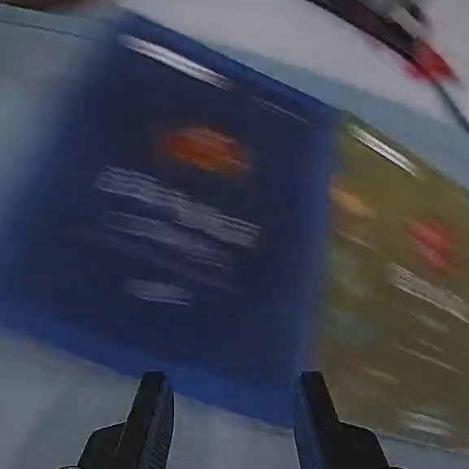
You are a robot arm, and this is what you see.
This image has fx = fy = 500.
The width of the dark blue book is 15.8 centimeters.
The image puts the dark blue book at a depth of 24.0 centimeters.
